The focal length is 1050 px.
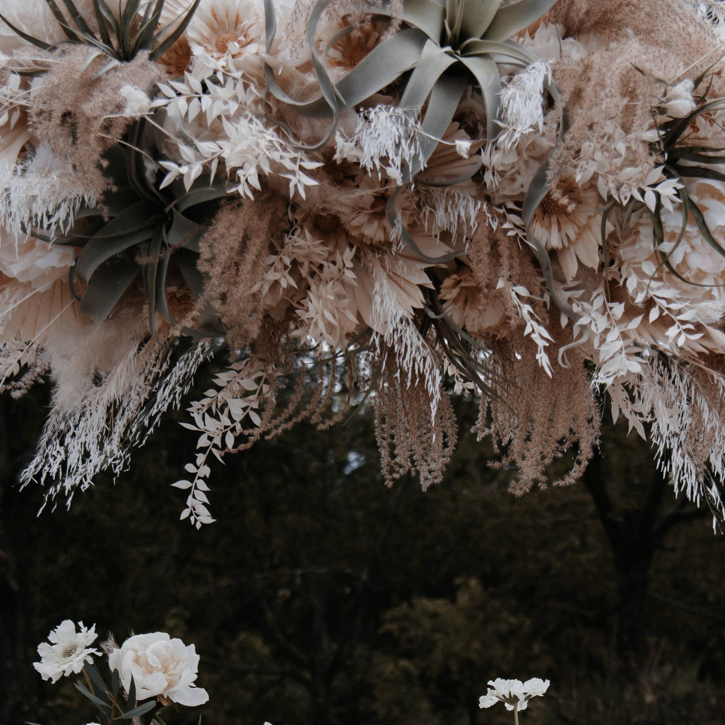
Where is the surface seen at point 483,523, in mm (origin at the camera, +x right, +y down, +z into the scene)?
(851, 1136, 7359)

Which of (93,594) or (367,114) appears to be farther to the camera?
(93,594)

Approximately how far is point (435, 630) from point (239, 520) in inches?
63.5

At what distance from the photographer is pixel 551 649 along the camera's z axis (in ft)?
25.2

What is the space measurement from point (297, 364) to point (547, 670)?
6.97 m

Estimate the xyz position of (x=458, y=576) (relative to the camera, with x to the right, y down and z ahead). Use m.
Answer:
(0.73, 1.62, 7.88)

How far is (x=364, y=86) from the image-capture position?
28.9 inches

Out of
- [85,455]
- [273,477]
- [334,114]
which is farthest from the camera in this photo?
[273,477]

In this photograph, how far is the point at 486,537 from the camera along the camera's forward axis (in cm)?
741

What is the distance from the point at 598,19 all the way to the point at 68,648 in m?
0.80

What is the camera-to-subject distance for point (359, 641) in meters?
8.17

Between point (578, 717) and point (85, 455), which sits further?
point (578, 717)

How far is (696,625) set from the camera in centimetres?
797

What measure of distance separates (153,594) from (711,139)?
273 inches

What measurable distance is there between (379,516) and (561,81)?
720 cm

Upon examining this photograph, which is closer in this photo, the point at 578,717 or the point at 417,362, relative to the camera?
the point at 417,362

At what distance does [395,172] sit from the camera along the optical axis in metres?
0.72

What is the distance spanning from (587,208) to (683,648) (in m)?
7.74

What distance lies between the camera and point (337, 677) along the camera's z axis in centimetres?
805

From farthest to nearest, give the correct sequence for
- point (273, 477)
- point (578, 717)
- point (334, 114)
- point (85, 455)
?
point (273, 477)
point (578, 717)
point (85, 455)
point (334, 114)

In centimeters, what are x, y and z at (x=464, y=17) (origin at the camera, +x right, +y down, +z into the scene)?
(8, -26, 79)

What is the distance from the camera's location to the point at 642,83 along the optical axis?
752 millimetres

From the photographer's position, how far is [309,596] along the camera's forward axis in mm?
7906
